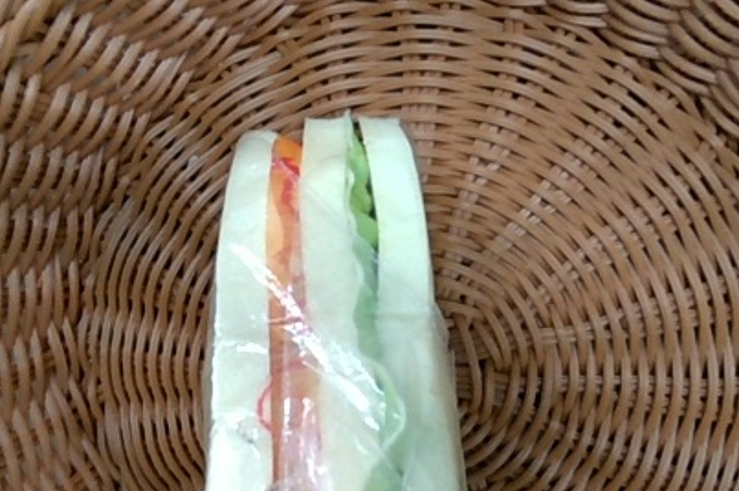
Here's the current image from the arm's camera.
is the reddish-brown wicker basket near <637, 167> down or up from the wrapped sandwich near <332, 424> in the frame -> Up
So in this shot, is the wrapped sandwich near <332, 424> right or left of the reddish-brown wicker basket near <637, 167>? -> Left
